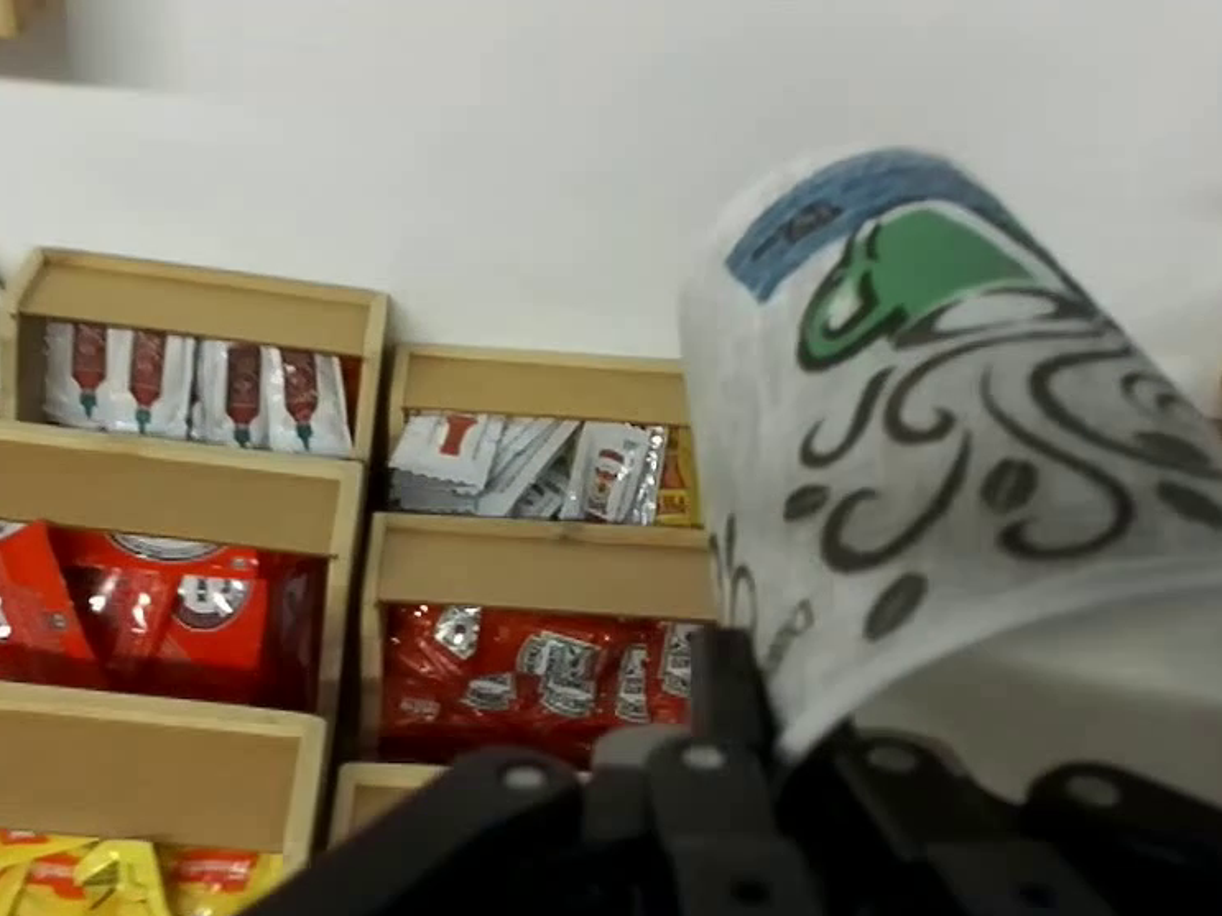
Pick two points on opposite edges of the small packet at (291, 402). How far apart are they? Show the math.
Physical span ≈ 3.8 cm
Endpoints: (263, 402), (344, 402)
Span in the image = 344 - 263 = 81 px
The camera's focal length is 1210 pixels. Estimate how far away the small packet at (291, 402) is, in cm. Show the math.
Distance = focal length * physical span / span in the image = 1210 * 3.8 / 81 = 56.8 cm
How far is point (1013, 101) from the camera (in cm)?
51.4
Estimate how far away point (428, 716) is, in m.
0.517
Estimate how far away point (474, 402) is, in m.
0.575
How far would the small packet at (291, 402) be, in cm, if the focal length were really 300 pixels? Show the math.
Distance = focal length * physical span / span in the image = 300 * 3.8 / 81 = 14.1 cm
